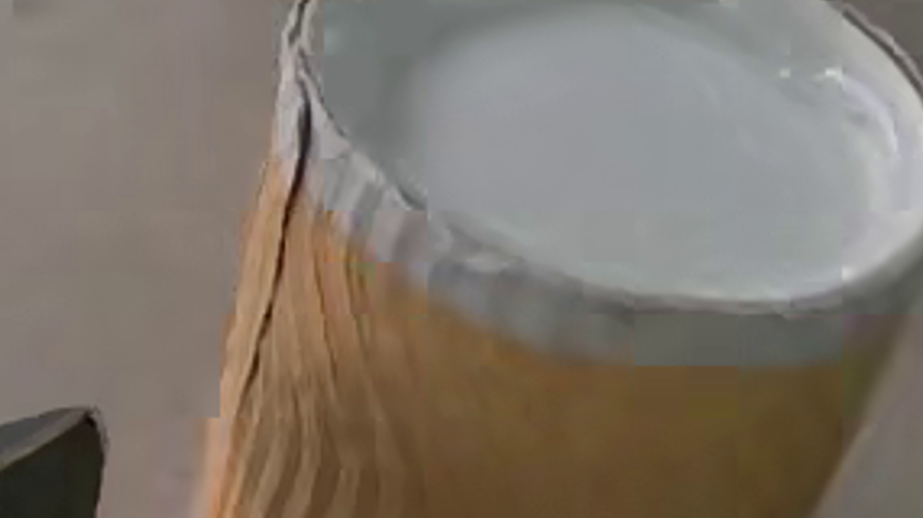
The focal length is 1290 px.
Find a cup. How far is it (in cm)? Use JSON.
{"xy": [597, 221], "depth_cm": 9.4}
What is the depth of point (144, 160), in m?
0.20
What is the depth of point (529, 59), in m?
0.11
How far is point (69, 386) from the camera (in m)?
0.17
